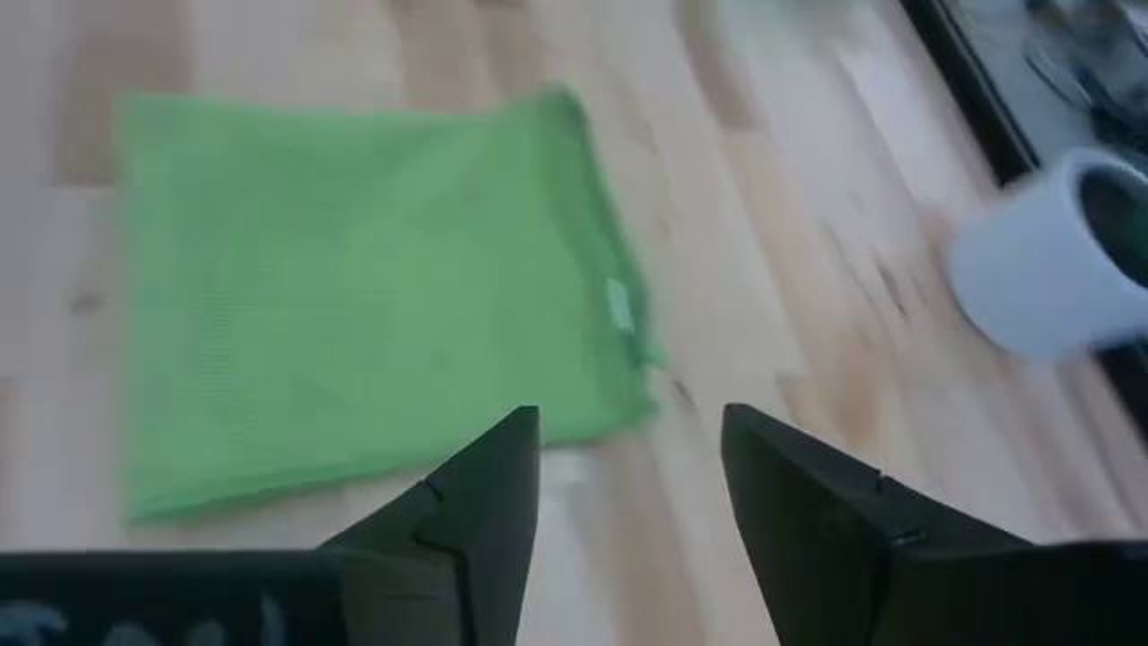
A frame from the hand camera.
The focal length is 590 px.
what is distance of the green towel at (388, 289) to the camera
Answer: About 24.2 cm
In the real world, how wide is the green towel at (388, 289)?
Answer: About 20.7 cm
